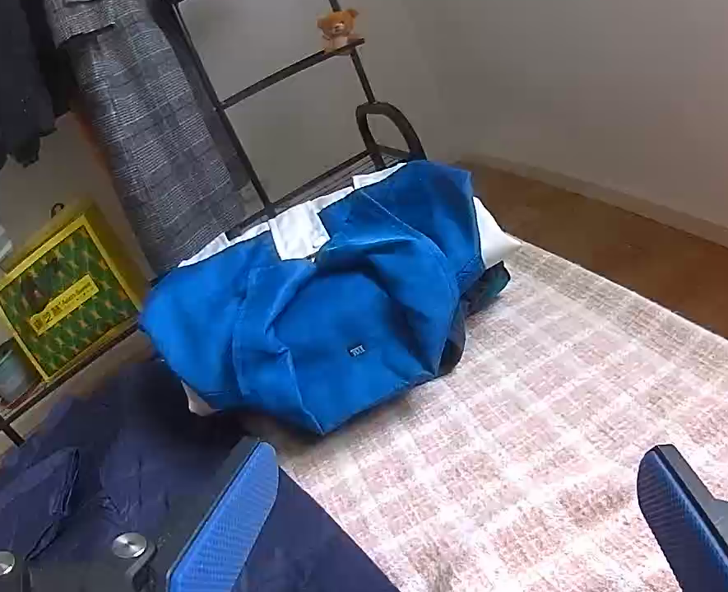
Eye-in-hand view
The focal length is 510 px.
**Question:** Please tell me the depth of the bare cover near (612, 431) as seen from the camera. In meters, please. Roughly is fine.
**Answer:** 0.30 m

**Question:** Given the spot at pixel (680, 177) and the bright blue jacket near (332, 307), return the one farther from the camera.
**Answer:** The spot at pixel (680, 177)

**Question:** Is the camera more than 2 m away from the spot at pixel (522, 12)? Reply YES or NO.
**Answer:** NO

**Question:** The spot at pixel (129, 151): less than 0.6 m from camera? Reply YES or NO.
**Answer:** NO

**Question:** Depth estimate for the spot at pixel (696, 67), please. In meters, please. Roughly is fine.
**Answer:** 0.68 m

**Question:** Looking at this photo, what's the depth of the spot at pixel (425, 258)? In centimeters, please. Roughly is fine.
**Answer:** 39 cm

